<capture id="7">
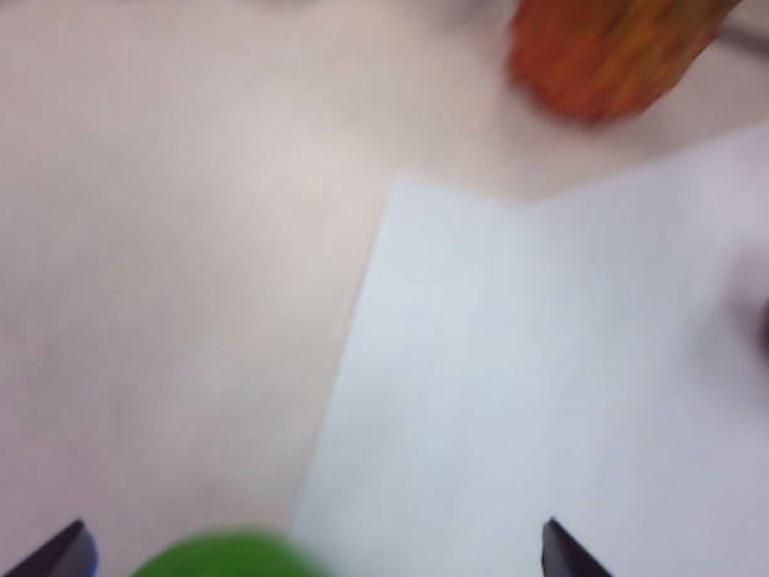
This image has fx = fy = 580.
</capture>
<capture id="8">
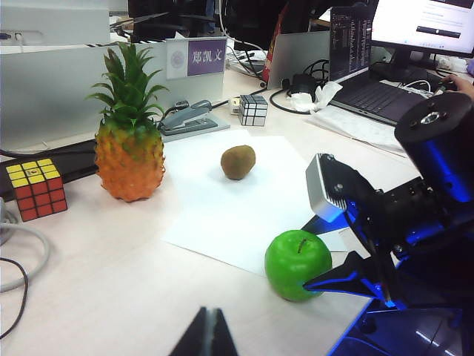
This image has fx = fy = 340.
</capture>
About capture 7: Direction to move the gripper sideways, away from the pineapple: left.
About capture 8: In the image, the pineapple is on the left.
